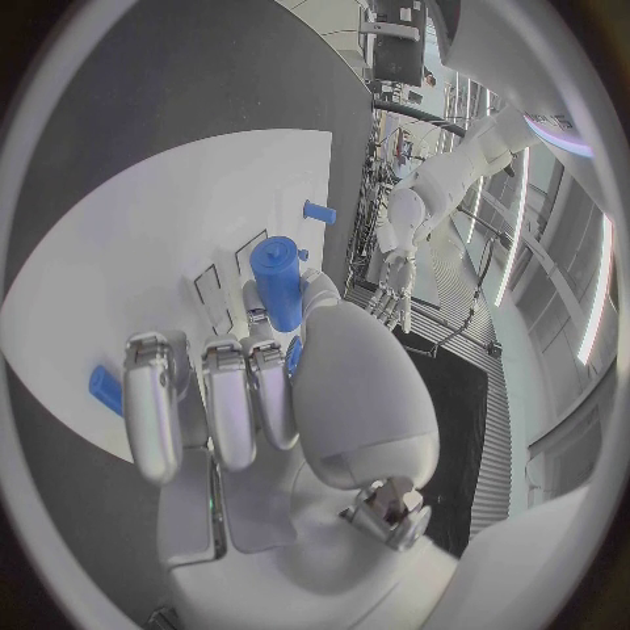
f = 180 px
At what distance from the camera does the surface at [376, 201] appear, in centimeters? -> 69.4 centimeters
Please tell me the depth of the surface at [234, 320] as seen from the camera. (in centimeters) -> 14.9 centimeters
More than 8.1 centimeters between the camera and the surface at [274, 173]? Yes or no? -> yes
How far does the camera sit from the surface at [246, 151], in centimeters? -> 11.4 centimeters
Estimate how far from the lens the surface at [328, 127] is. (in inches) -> 8.8 inches
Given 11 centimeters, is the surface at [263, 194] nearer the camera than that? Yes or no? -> no
